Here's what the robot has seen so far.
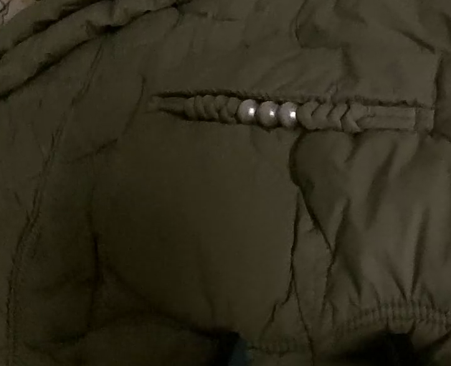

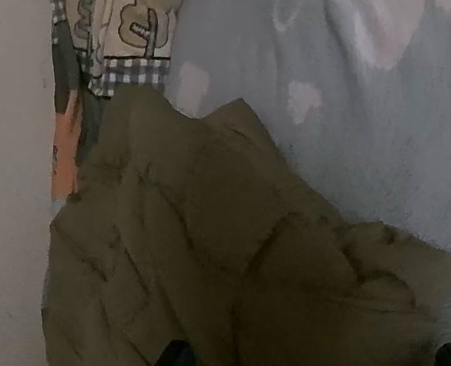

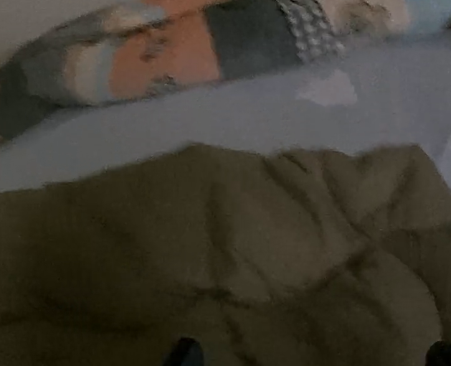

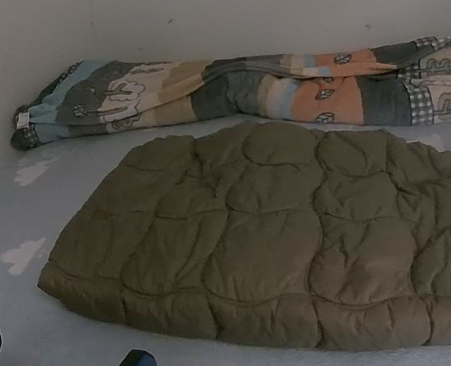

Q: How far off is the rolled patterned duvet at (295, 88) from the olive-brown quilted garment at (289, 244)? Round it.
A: 0.67 m
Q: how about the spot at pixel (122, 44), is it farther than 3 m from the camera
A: No
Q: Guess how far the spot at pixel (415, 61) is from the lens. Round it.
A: 0.93 m
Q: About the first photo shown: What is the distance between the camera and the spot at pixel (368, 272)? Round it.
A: 0.11 m
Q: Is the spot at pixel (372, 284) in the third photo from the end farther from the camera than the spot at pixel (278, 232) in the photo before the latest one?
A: No
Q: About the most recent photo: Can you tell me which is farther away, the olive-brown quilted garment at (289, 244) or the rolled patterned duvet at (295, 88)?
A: The rolled patterned duvet
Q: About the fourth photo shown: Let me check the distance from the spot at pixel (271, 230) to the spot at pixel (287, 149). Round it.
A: 0.15 m
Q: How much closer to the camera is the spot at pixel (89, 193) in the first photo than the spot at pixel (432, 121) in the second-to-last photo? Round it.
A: 0.21 m
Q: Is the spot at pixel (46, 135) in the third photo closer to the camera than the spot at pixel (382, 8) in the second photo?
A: No
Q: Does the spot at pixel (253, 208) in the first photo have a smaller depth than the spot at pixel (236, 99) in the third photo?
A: Yes
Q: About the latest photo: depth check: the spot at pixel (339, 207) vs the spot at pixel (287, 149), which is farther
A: The spot at pixel (287, 149)
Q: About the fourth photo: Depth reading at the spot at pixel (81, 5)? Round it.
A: 1.40 m
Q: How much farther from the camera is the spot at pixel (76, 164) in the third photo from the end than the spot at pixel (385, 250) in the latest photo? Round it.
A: 0.29 m
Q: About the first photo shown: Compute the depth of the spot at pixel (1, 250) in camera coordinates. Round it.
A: 0.19 m
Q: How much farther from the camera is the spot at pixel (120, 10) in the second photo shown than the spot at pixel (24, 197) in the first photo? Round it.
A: 0.28 m
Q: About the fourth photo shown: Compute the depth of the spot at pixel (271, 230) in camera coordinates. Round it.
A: 0.37 m
